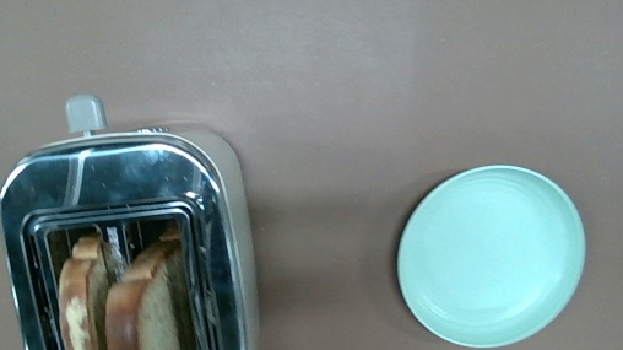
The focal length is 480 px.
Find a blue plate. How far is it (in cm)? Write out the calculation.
Position in the image: (493, 242)
Endpoints: (399, 256), (584, 256)
Span in pixels = 584 − 399 = 185 px
True span ≈ 19.8 cm
Depth = focal length × true span / span in pixels = 480 × 19.8 / 185 = 51.4 cm
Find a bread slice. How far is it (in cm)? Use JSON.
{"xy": [152, 349], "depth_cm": 29.4}
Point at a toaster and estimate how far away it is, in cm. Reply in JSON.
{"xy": [130, 186], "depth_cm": 30.4}
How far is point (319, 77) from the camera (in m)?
0.474
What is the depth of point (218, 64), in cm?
46.8
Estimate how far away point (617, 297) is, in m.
0.534
